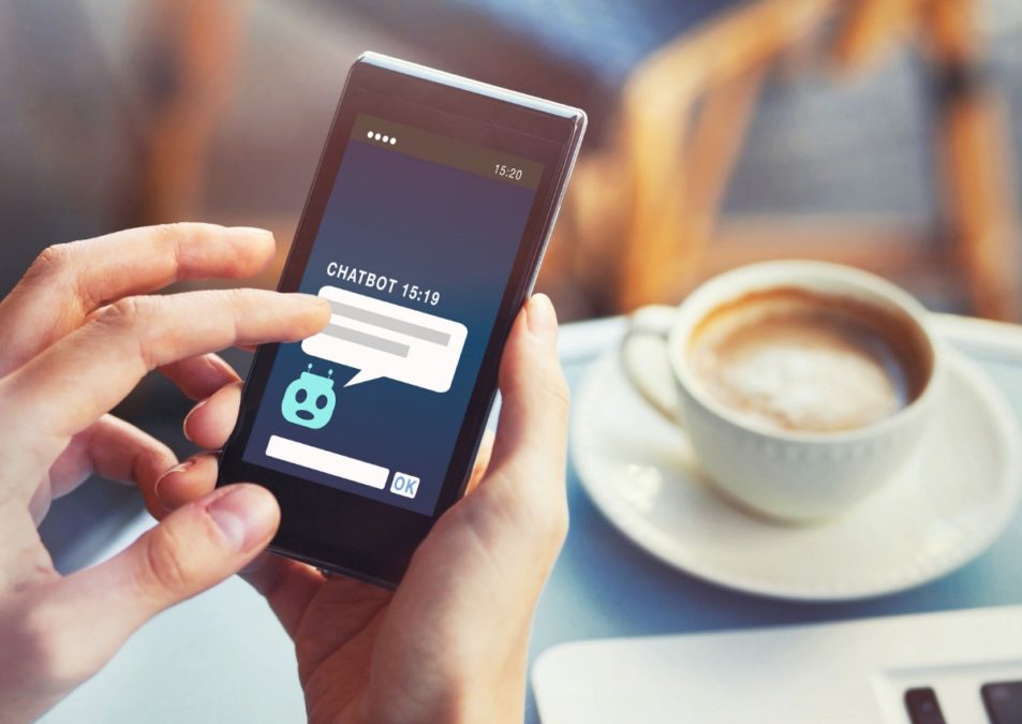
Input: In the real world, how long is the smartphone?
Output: 15.3 centimeters.
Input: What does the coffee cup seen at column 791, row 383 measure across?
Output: 10.5 centimeters.
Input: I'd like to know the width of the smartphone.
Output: 6.9 centimeters.
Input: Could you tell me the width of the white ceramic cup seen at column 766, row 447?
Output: 9.7 centimeters.
